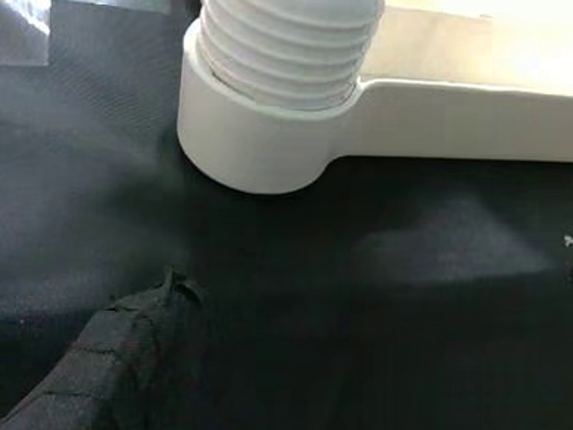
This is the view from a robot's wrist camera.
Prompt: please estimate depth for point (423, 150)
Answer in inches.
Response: approx. 8.4 inches

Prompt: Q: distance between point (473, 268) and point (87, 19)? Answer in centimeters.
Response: approx. 16.1 centimeters

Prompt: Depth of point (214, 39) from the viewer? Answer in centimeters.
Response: approx. 15.7 centimeters

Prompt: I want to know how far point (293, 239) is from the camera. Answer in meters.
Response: approx. 0.182 meters

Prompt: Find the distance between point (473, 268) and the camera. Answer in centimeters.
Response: approx. 19.5 centimeters

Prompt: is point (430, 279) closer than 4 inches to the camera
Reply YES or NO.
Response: NO

